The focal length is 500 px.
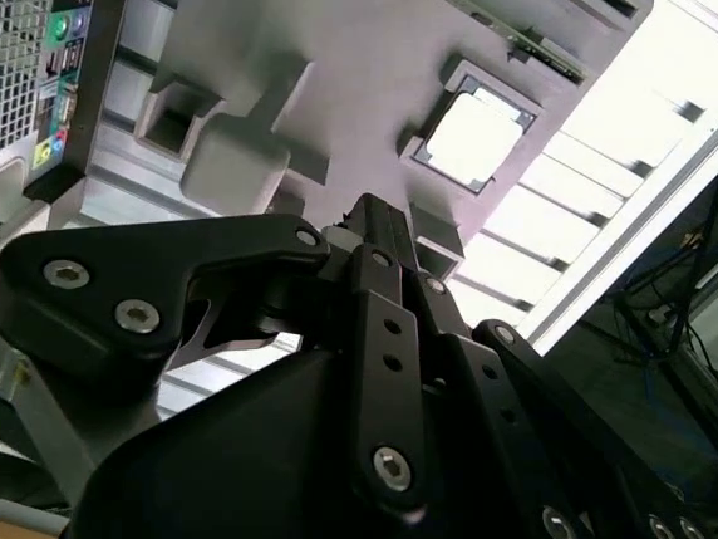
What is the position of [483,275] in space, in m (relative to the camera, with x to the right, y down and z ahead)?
(0.088, 0.004, 0.355)

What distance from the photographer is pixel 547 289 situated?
0.36 meters

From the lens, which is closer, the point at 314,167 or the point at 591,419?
the point at 591,419

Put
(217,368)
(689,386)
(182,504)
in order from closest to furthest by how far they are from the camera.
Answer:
(182,504) < (217,368) < (689,386)

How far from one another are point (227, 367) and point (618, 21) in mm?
348

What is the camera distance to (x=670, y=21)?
0.26m

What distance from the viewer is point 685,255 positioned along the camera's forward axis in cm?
118.6

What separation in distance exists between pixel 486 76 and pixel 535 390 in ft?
0.66

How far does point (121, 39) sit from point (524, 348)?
270 millimetres

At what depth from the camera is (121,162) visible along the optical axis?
1.013 ft

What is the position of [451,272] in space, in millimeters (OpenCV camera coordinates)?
(55, 1, 298)

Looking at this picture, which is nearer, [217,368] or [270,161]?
[270,161]

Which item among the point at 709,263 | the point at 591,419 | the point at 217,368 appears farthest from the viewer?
the point at 709,263

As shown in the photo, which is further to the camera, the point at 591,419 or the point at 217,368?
the point at 217,368

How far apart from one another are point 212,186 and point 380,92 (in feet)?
0.50

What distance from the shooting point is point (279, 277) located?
4.30 inches

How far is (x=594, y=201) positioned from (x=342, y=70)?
181 mm

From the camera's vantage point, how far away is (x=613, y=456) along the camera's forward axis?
0.10m

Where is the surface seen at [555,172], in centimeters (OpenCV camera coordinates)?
(12.2, -6.0, 31.1)

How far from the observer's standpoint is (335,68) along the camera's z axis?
0.27 meters

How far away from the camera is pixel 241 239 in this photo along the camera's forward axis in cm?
10.4

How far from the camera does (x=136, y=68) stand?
277 millimetres

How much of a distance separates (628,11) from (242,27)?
192mm
